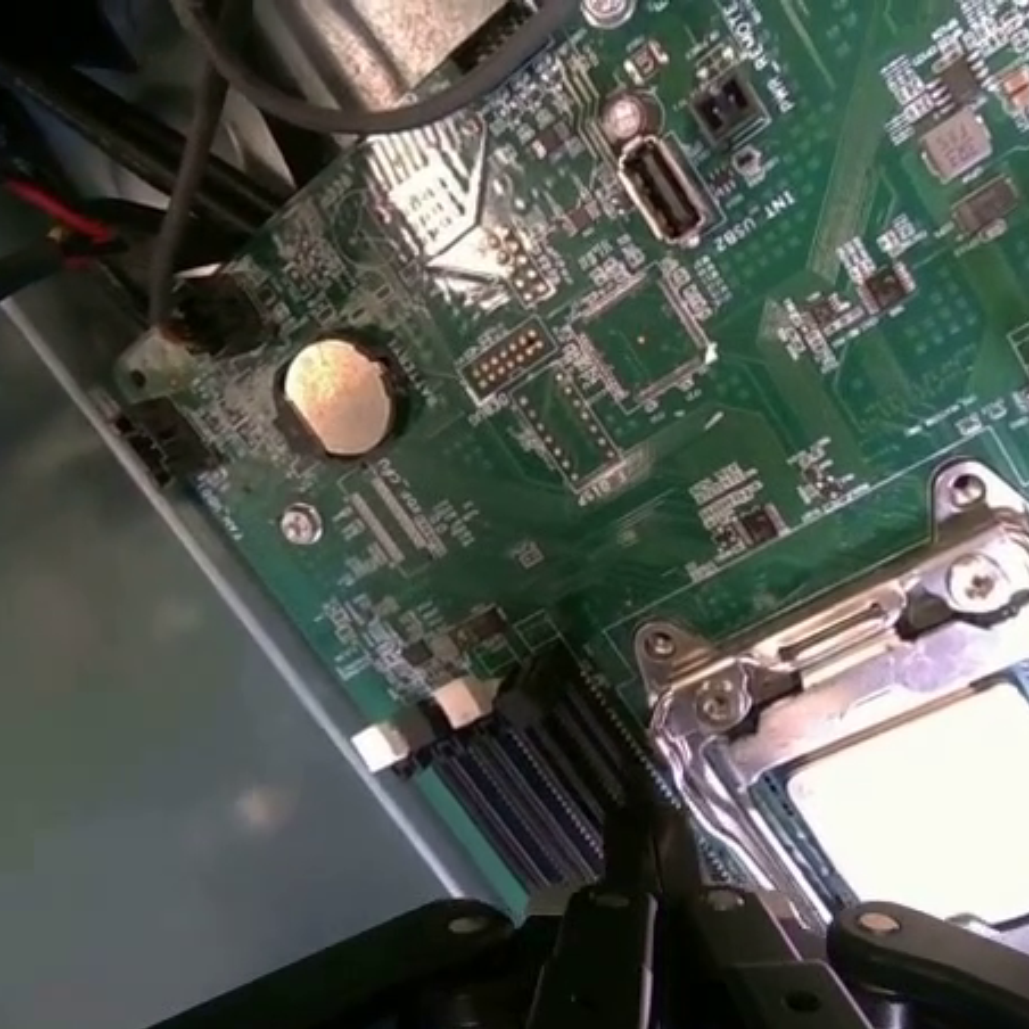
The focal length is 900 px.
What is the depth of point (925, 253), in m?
0.127
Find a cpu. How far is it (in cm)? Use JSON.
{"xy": [959, 802], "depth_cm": 14.7}
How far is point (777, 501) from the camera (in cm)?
14.5
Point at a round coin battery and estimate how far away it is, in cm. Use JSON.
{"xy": [340, 394], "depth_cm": 15.1}
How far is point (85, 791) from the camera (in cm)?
12.9
